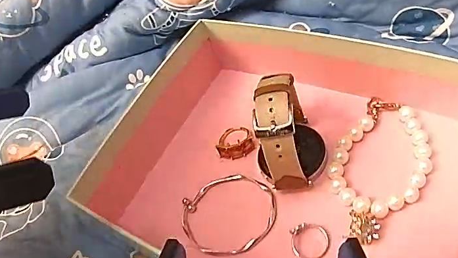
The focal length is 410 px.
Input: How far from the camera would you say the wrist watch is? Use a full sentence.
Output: Seen from the camera, the wrist watch lies at a depth of 193 mm.
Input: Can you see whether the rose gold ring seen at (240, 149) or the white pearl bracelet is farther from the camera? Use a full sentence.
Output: Comparing the rose gold ring seen at (240, 149) with the white pearl bracelet, the object at greater depth is the rose gold ring.
